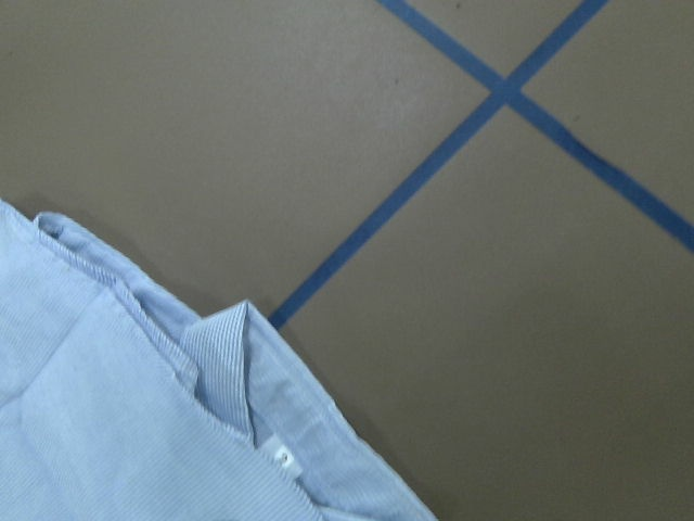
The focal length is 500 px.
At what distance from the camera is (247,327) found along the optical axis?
0.945 ft

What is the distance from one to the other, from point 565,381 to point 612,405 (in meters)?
0.022

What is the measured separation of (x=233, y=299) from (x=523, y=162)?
18.1cm

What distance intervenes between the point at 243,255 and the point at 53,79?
221 mm

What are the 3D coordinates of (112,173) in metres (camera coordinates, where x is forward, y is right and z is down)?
(0.345, -0.163, -0.059)

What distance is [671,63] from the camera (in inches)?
9.74

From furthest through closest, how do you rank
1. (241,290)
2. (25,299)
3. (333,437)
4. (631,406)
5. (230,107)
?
(25,299) → (230,107) → (241,290) → (333,437) → (631,406)

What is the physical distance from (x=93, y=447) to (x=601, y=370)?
0.291 m

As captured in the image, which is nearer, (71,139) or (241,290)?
(241,290)

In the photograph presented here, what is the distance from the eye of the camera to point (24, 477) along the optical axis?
32.5 centimetres

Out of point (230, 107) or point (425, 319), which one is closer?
point (425, 319)

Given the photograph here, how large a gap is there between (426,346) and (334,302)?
57 mm

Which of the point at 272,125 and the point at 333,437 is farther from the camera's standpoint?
the point at 272,125

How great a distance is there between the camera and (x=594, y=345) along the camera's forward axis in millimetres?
239

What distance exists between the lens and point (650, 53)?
25.1cm

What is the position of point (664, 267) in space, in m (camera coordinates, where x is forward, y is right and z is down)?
(0.235, 0.148, 0.004)

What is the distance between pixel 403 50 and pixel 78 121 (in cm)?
24.0

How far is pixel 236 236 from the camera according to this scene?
0.307m

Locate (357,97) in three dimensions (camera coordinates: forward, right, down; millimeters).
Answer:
(297, 5, -96)

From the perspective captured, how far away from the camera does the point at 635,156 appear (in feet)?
0.807

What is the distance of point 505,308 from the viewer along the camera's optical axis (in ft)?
0.832

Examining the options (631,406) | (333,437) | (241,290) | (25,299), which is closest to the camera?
(631,406)

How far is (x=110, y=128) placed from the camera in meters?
0.352
